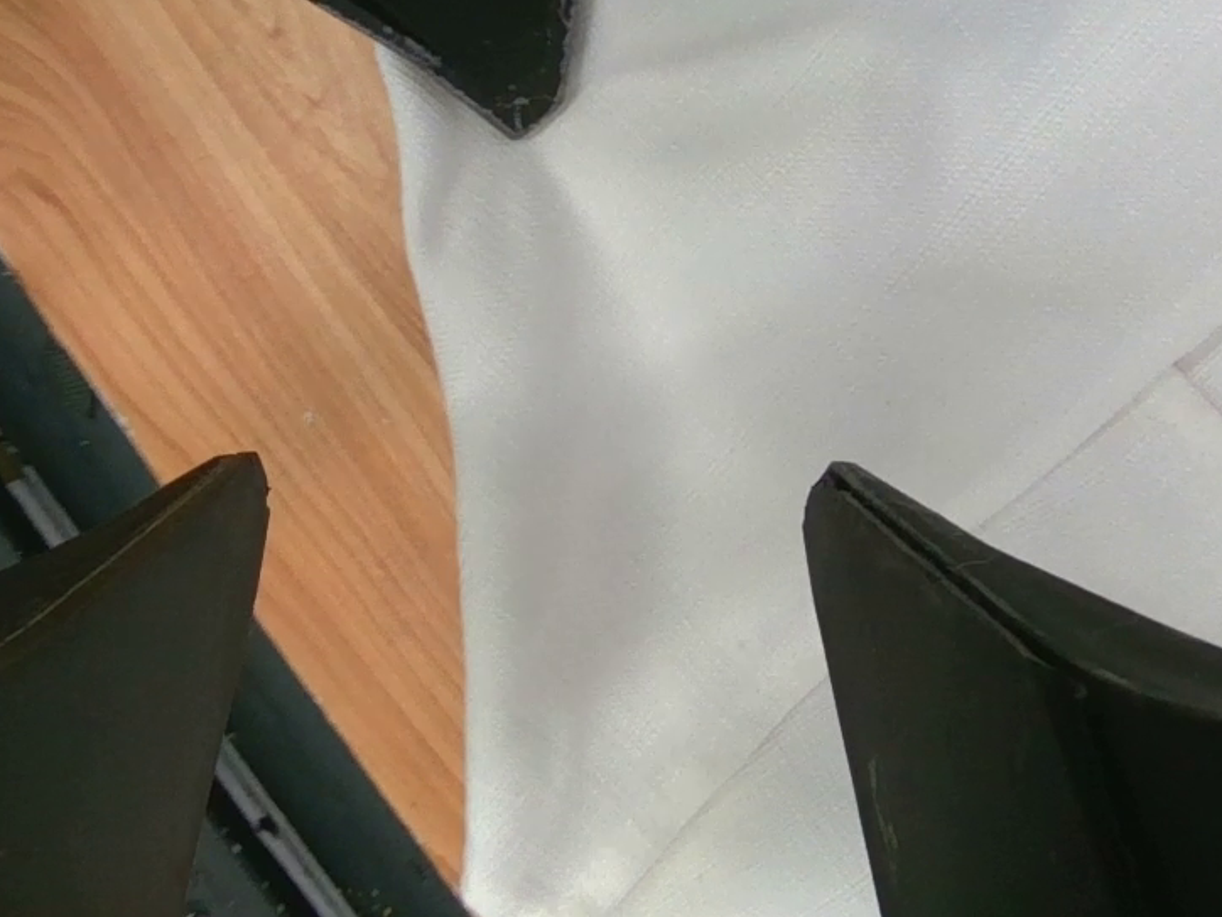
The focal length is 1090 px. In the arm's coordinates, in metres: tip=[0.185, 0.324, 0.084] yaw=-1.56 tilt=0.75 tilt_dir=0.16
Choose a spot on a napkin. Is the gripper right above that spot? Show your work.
Napkin: at (989, 188)
Where the gripper would land: (586, 396)
Gap right in the picture ≈ 0.075 m
Gap up in the picture ≈ 0.040 m
Picture right, in the arm's axes = (cos(yaw), sin(yaw)) = (cos(-1.56), sin(-1.56)) = (0.011, -1.000)
Picture up, in the arm's axes = (-sin(yaw), cos(yaw)) = (1.000, 0.011)
Move = gap right × picture right + gap up × picture up = 0.075 × (0.011, -1.000) + 0.040 × (1.000, 0.011) = (0.041, -0.075) m
Target = tip + move = (0.185, 0.324) + (0.041, -0.075) = (0.226, 0.249) m
Length of the move = √(0.041² + (-0.075)²) = 0.085 m
Lined up (within 0.02 m)? 0.085 ≥ 0.02, so no
